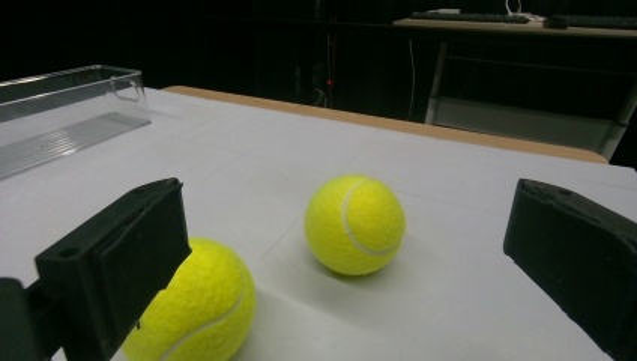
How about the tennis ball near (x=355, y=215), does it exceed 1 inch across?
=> Yes.
